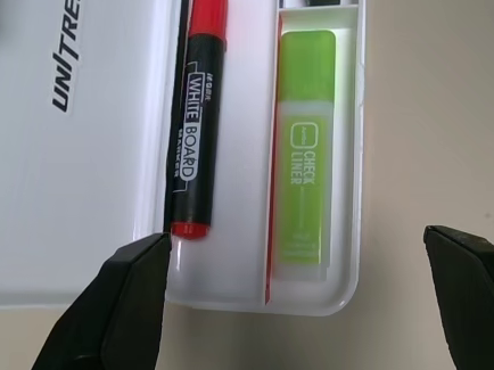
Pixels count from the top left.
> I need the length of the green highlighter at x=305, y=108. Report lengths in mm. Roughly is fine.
113
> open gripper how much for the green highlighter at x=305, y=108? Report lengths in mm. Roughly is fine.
24
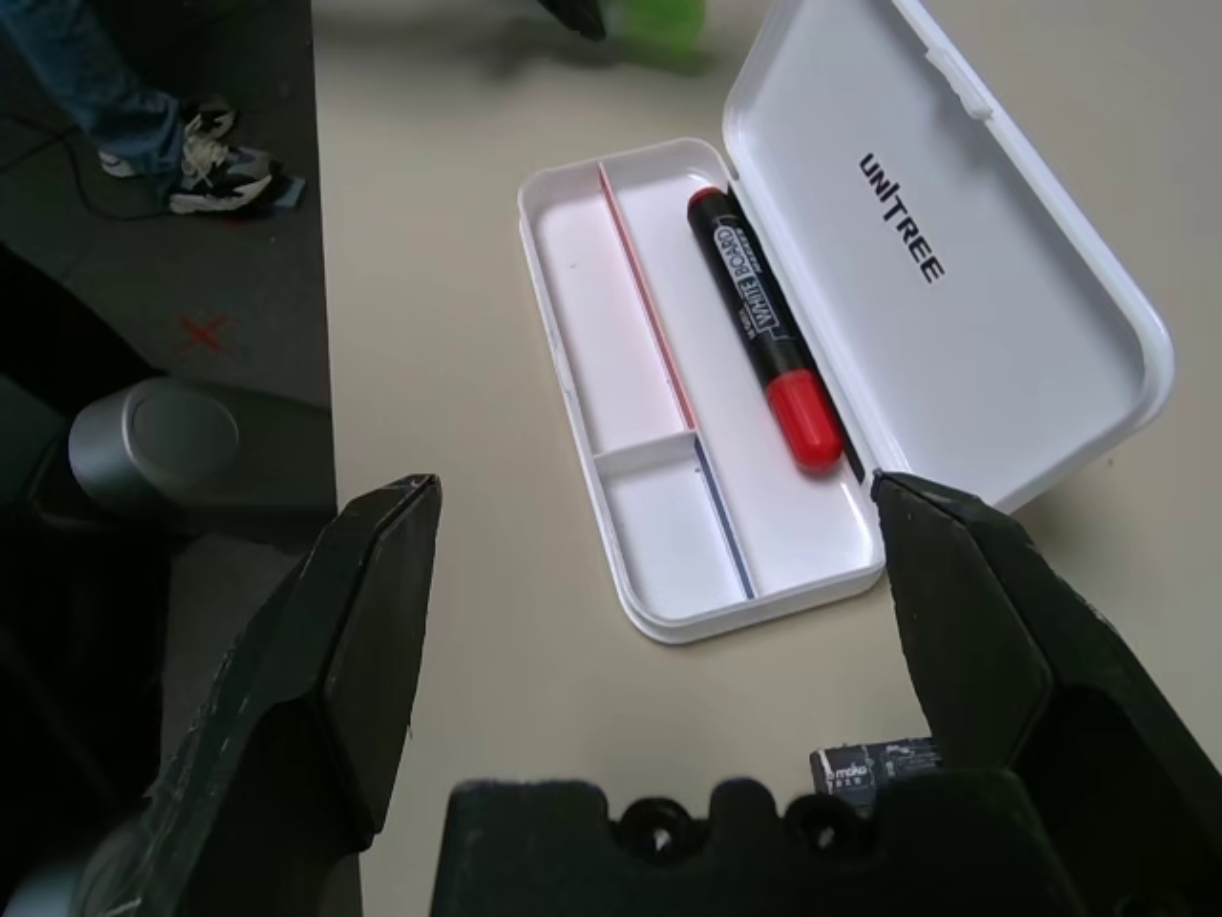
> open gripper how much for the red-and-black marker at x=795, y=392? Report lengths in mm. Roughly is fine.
19
